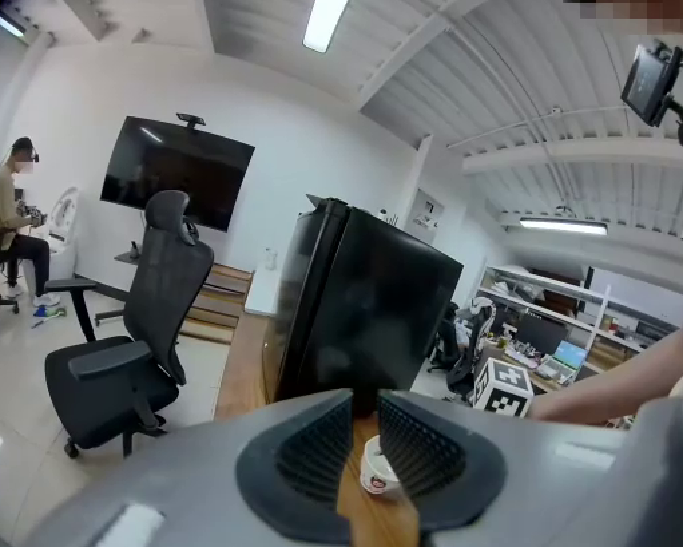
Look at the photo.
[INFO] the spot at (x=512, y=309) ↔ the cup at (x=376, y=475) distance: 387.7 cm.
